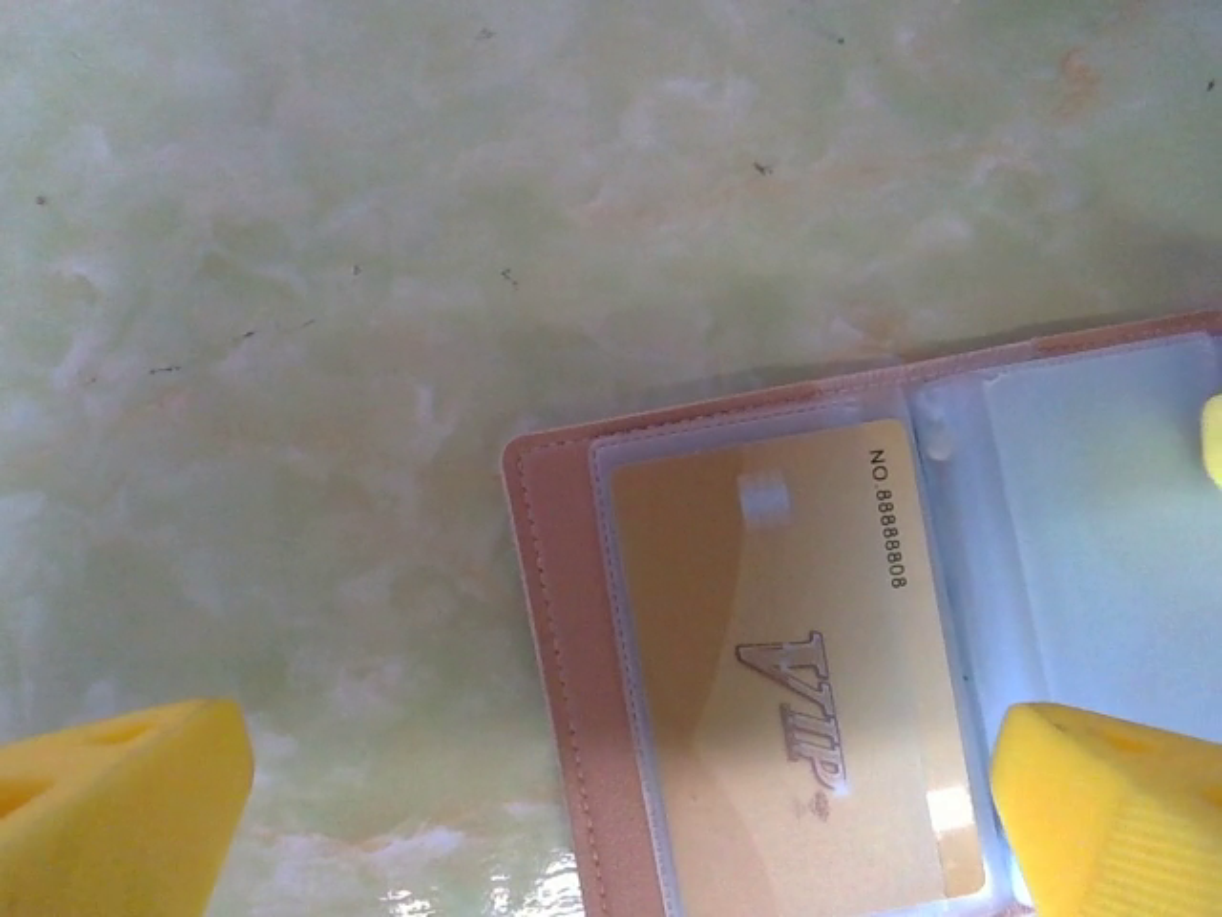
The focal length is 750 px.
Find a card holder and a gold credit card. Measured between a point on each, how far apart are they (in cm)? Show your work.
Card holder: pixel (778, 715), depth ≈ 13.8 cm
Gold credit card: pixel (812, 791), depth ≈ 13.8 cm
Offset in the image plane ≈ 1.6 cm
Depth offset = 13.8 - 13.8 = 0.0 cm
Straight-line distance = √(offset in the image plane² + depth offset²) = √(1.6² + 0.0²) = 1.6 cm
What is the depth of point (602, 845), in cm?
13.9
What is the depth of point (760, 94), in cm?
14.6
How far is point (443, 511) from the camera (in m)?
0.14
